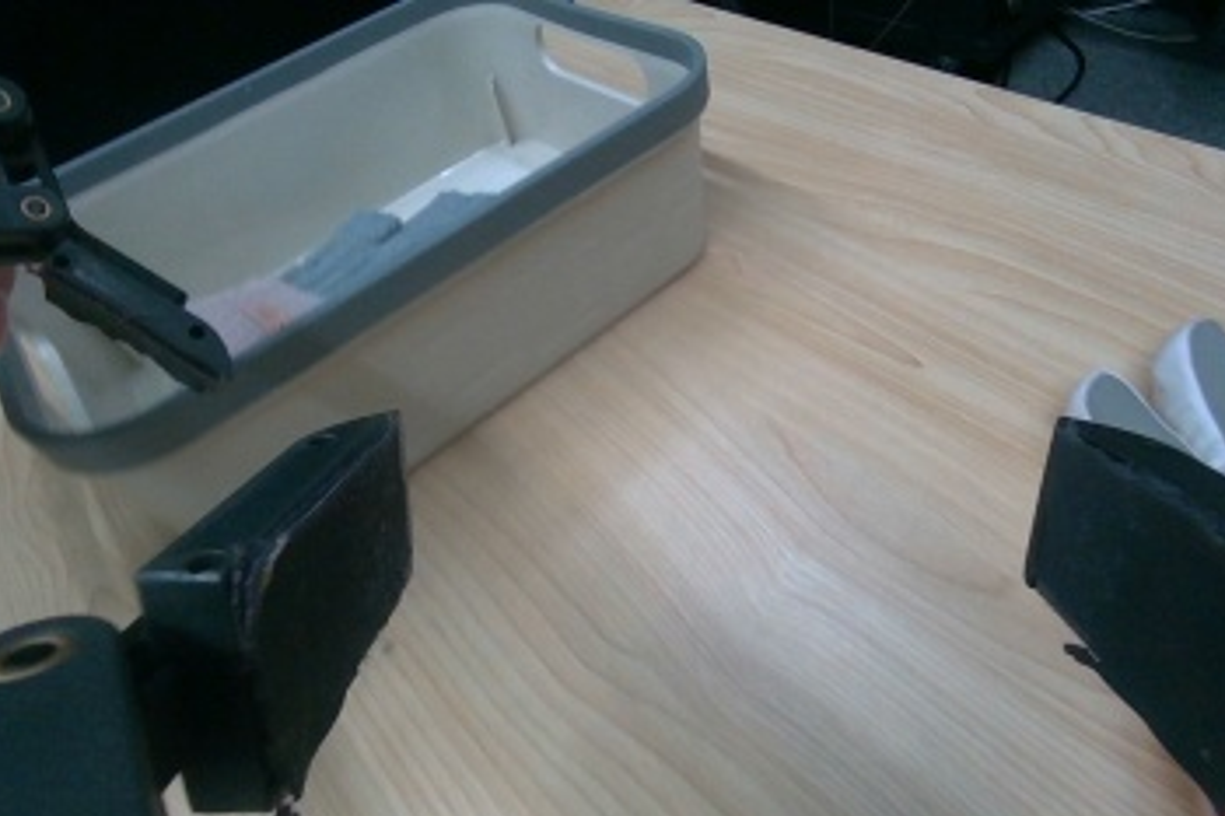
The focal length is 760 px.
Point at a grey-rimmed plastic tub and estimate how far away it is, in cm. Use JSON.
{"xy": [491, 120], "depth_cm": 42.6}
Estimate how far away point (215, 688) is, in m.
0.062
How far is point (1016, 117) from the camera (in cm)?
37.9
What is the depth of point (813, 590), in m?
0.237
